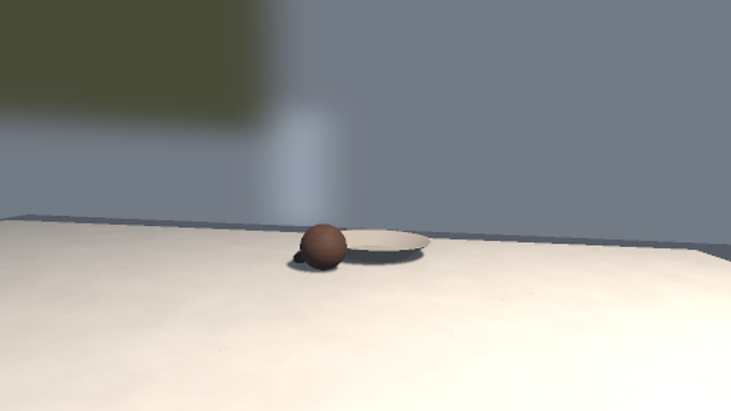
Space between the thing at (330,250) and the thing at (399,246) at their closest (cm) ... 0.6
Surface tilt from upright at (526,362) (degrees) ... 90
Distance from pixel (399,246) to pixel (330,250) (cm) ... 18.2
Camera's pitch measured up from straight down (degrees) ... 84
